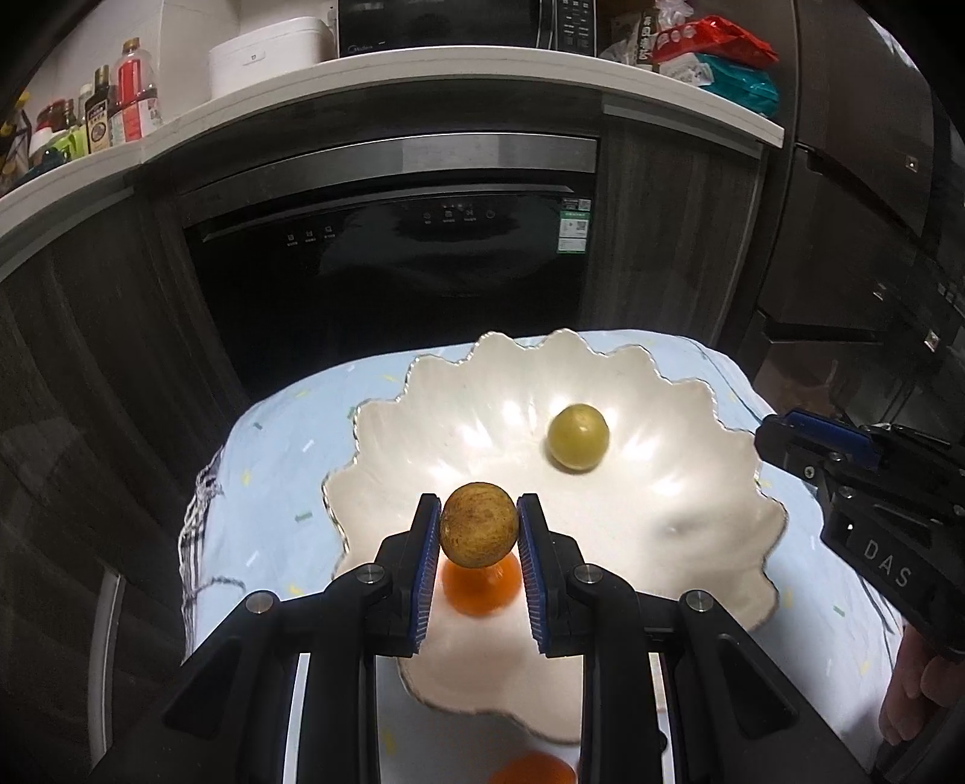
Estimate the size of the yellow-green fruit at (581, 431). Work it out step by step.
True size ≈ 4.6 cm
Edges: (561, 463), (596, 410)
Size in pixels = √((596 - 561)² + (463 - 410)²) = 64 px
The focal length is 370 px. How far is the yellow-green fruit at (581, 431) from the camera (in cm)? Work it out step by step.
Distance from the camera = focal length × true size / size in pixels = 370 × 4.6 / 64 = 26.6 cm
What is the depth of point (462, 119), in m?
0.343
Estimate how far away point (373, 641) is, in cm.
6.1
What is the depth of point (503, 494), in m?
0.114
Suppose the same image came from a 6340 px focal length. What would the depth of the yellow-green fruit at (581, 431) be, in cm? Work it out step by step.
Distance from the camera = focal length × true size / size in pixels = 6340 × 4.6 / 64 = 455.7 cm
